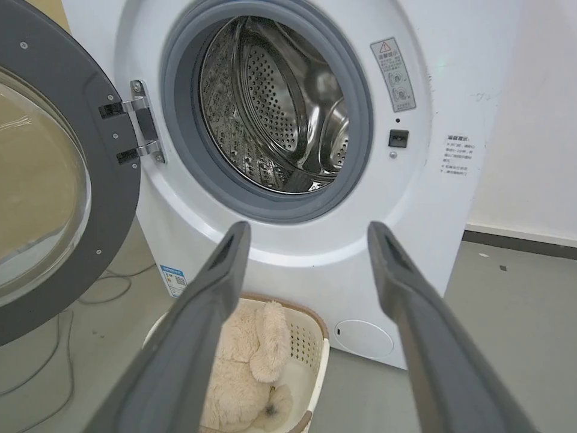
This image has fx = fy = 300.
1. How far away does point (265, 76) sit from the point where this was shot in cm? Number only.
76.5
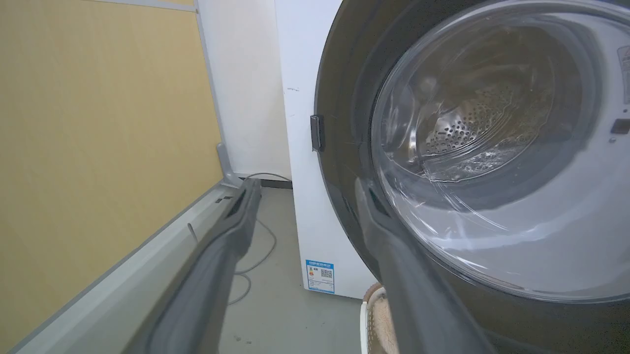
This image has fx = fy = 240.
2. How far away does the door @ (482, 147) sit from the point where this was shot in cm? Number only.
40.8
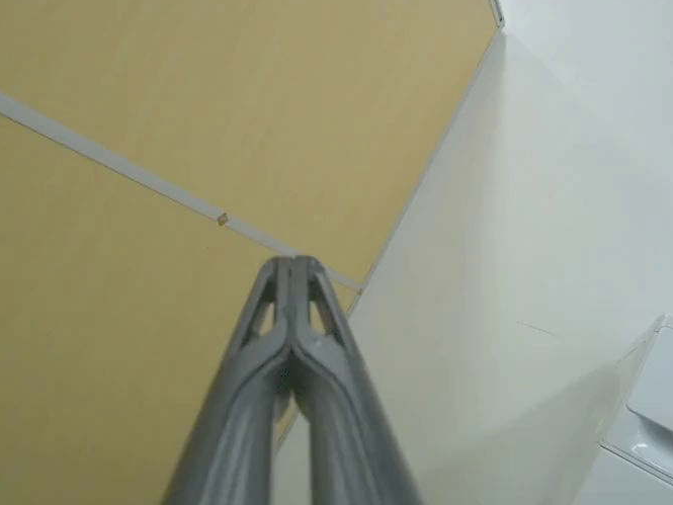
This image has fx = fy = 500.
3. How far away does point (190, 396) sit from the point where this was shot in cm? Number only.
83.1
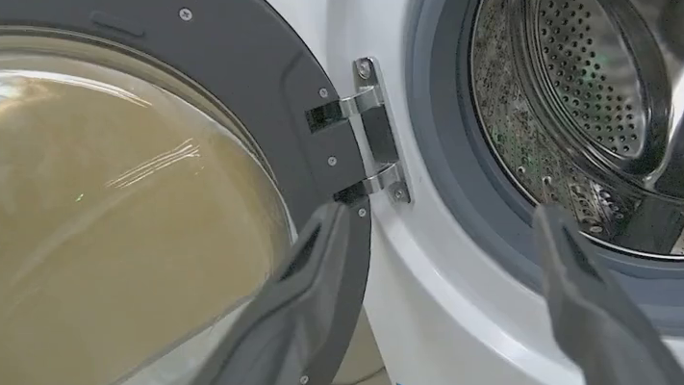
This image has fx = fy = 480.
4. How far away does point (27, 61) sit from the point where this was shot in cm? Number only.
31.0
